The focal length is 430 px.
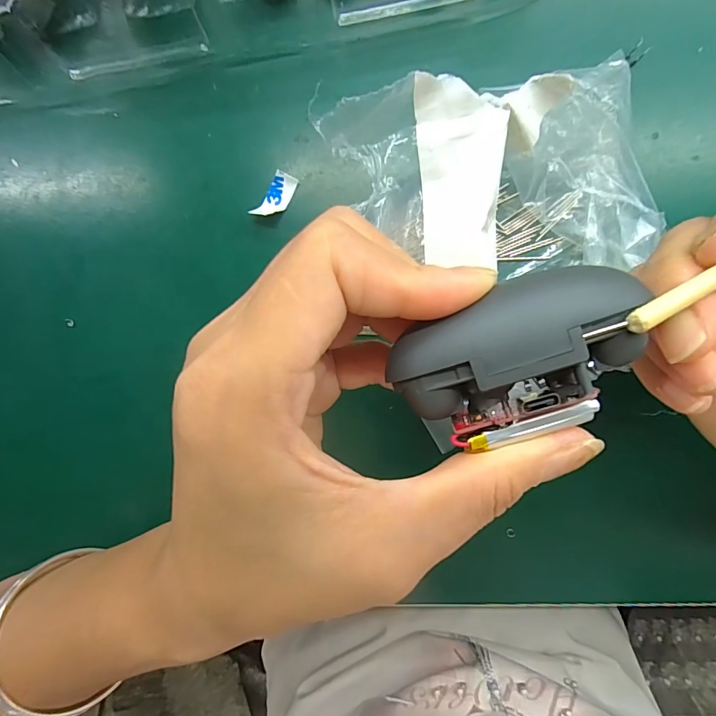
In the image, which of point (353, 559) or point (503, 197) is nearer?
point (353, 559)

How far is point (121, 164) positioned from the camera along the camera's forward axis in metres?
0.195

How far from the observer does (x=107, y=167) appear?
0.640 ft

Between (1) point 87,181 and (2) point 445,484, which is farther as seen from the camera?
(1) point 87,181

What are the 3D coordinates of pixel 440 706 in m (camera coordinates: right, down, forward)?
(0.045, 0.190, 0.233)

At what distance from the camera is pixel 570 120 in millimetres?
183

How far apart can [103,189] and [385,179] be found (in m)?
0.134

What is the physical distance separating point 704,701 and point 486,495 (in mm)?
886

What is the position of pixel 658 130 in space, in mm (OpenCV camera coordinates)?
(128, -96, 182)

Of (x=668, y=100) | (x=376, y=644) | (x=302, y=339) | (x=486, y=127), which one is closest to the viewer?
(x=302, y=339)

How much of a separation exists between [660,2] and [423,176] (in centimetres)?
13.3

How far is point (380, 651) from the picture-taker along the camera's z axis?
0.293 meters

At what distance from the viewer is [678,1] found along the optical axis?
177mm

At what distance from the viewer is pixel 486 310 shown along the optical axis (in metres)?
0.102

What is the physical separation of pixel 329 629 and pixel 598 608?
0.670 ft

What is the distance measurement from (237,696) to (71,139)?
62.5cm

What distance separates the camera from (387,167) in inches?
5.96

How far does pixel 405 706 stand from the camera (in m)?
0.236

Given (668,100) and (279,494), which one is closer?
(279,494)

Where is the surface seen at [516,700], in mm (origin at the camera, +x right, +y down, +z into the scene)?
(84, 181, 226)

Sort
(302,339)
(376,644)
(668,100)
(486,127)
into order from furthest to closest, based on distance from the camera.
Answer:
(376,644) → (668,100) → (486,127) → (302,339)

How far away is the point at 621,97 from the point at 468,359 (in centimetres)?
15.5

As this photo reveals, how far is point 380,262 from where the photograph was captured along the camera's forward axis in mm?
95
